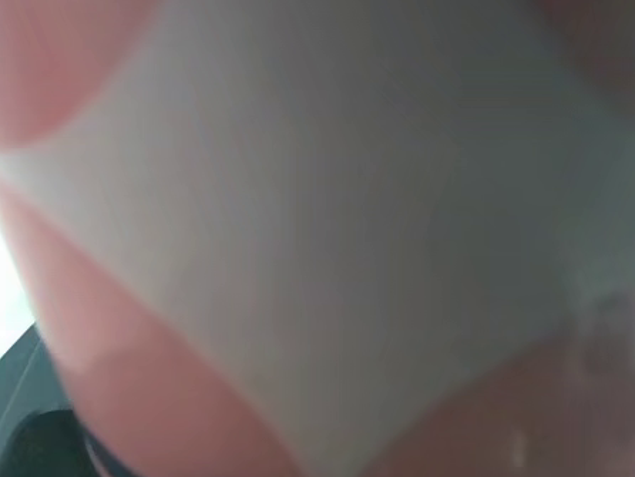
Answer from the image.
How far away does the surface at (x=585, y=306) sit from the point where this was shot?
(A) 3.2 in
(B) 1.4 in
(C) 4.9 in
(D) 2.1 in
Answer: (D) 2.1 in
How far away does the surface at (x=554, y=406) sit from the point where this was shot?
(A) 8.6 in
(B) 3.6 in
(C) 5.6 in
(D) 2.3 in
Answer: (D) 2.3 in
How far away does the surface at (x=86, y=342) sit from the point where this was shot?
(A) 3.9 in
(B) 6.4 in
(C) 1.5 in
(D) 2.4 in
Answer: (D) 2.4 in
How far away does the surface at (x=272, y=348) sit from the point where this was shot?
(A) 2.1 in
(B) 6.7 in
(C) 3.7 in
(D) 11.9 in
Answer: (A) 2.1 in
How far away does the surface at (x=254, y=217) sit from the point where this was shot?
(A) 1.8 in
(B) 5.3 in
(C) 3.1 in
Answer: (A) 1.8 in
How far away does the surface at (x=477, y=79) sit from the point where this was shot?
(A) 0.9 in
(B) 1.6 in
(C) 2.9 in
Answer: (B) 1.6 in
